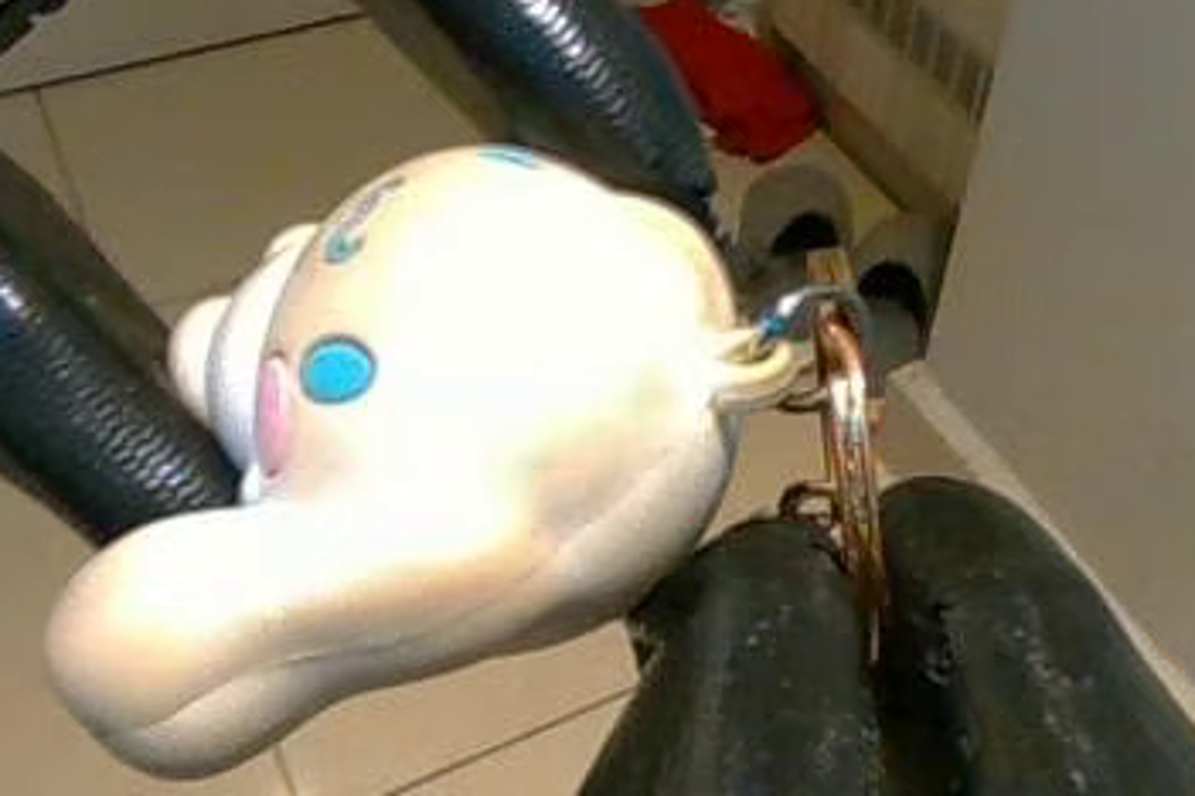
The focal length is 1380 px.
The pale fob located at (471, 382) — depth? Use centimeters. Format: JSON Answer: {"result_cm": 9}
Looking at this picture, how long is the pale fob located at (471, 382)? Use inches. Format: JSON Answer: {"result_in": 2}
